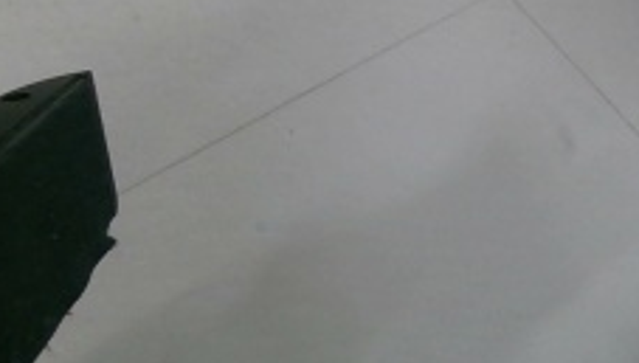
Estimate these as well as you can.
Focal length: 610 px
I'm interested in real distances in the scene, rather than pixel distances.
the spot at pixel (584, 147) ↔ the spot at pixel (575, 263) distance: 32mm
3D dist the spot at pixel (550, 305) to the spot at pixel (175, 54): 109mm
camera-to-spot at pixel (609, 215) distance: 144mm
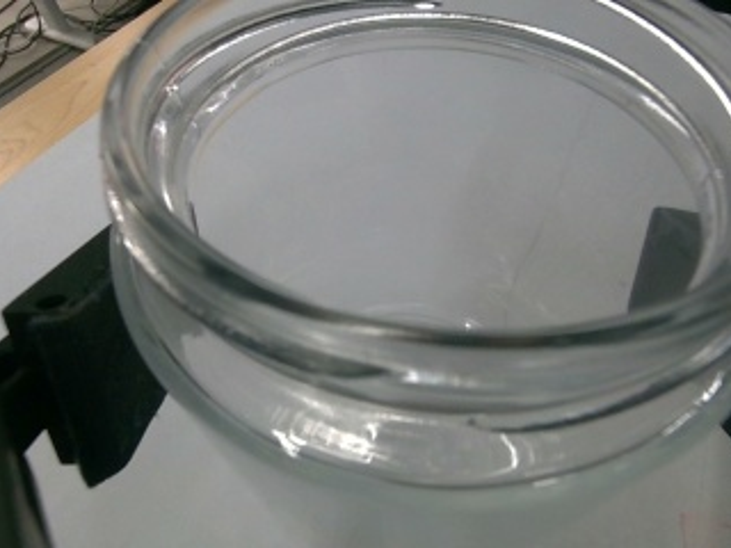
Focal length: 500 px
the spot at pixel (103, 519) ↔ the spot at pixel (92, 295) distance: 160mm
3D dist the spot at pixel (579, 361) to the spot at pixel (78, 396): 71mm
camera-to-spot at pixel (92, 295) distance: 75mm
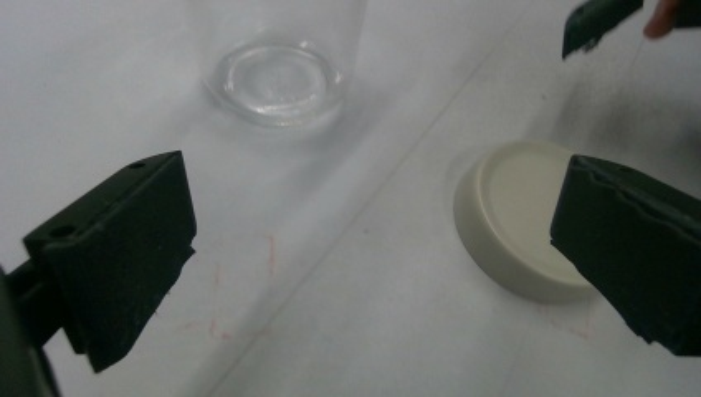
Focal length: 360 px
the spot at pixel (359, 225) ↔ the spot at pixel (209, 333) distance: 79mm
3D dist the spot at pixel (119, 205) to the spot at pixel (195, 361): 94mm
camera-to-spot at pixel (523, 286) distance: 162mm
